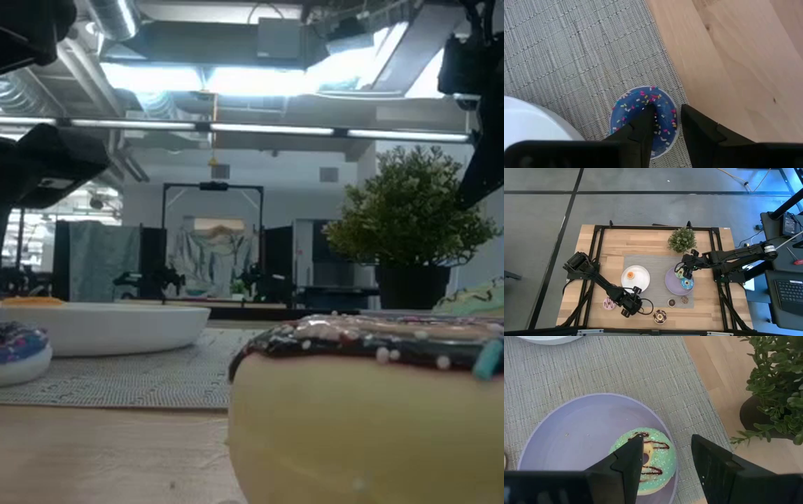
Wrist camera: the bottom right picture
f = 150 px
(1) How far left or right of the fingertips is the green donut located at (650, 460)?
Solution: Should be 1.3 cm to the left.
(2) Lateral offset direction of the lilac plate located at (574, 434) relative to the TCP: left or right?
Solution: left
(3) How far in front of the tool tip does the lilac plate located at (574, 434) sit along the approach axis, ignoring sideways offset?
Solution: About 10.2 cm, forward only.
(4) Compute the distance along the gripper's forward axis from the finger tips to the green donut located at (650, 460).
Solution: 5.2 cm along the approach axis.
